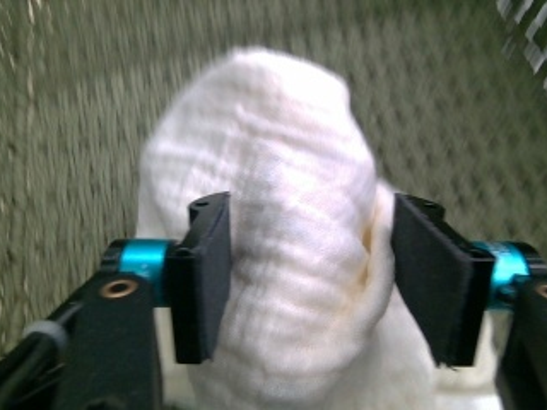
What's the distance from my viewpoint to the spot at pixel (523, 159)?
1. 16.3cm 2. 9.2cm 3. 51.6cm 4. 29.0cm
1.
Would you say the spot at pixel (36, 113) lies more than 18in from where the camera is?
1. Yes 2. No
2.
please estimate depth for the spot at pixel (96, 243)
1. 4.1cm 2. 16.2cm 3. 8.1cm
2.
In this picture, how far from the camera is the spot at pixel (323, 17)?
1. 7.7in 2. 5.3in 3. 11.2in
1.
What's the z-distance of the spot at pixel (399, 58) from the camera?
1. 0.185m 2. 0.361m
1.
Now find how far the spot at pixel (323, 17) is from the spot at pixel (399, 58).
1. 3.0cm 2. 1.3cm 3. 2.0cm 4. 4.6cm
4.
